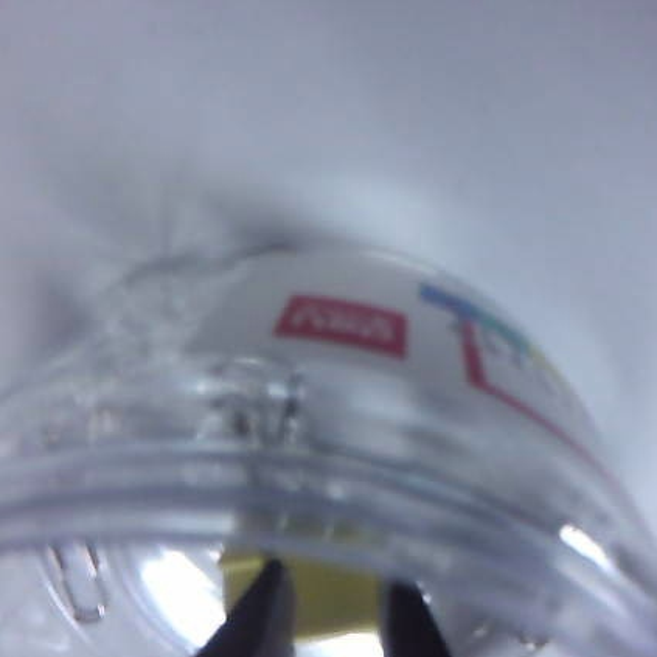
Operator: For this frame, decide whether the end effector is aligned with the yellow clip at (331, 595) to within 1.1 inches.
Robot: Yes
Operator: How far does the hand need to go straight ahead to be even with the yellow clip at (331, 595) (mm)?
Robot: About 9 millimeters along the axis.
